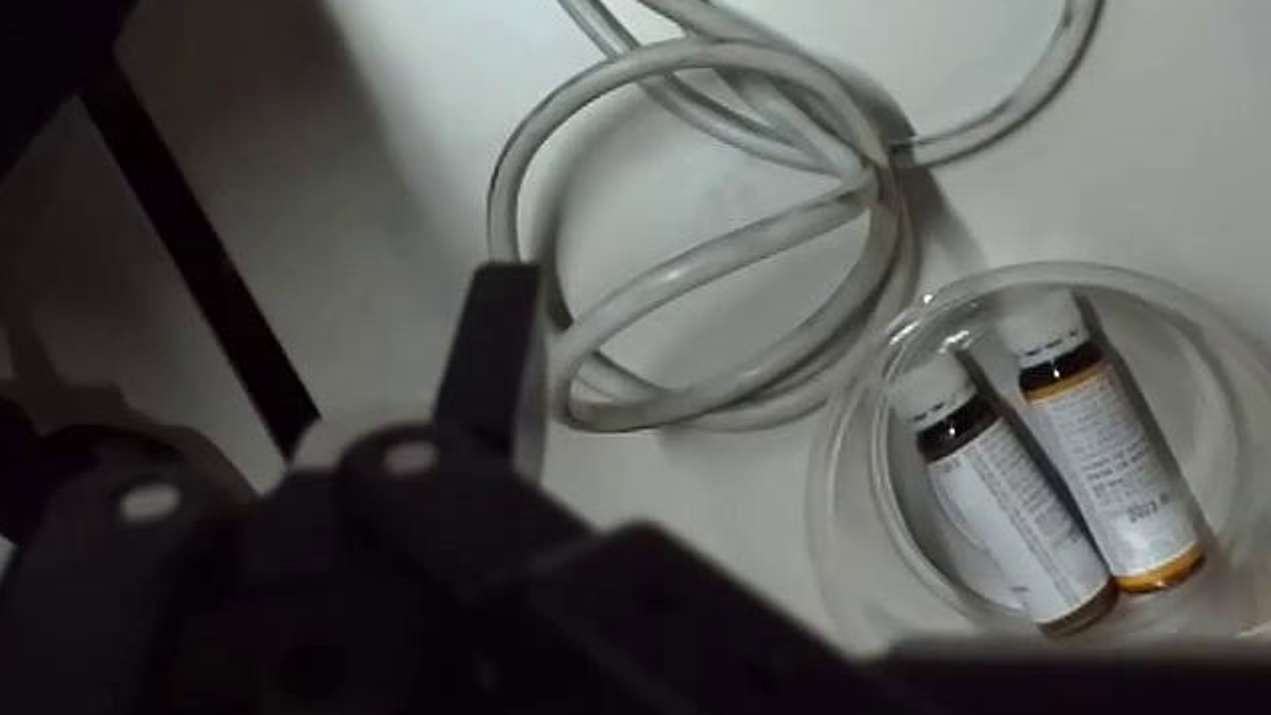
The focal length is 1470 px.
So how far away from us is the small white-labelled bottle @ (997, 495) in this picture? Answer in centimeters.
approximately 38.2 cm
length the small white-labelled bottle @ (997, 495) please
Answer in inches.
approximately 3.1 in
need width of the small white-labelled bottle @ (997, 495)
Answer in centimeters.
approximately 2.7 cm
